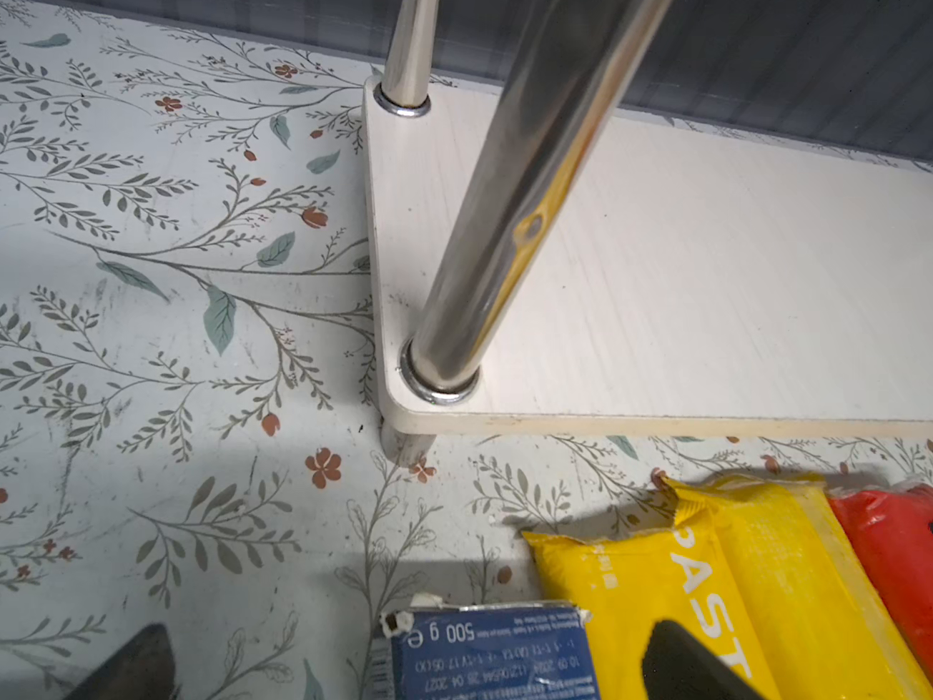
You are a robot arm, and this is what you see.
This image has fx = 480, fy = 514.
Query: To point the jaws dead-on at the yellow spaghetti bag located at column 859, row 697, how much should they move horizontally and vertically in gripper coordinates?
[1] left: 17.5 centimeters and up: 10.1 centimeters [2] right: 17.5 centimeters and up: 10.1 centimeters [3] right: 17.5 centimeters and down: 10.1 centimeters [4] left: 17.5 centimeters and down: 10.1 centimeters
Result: 3
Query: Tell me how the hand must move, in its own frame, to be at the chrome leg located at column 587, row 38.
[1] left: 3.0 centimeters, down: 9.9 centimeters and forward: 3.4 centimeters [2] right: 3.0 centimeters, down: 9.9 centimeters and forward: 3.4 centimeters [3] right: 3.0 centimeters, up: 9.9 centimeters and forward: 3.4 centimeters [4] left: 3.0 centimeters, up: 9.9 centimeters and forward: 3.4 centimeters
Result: 3
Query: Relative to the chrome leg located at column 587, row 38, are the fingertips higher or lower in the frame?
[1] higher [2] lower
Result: 2
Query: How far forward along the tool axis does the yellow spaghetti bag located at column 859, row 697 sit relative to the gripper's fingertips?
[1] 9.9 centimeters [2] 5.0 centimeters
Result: 2
